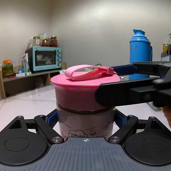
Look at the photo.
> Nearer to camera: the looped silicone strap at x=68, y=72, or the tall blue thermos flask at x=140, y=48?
The looped silicone strap is in front.
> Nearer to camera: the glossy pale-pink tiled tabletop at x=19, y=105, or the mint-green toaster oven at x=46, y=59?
The glossy pale-pink tiled tabletop is in front.
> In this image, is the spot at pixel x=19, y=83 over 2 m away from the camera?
no
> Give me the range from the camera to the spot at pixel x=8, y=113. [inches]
Looks like 10.4 in.
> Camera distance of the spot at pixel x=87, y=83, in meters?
That's 0.085 m.
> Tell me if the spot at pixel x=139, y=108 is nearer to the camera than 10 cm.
no
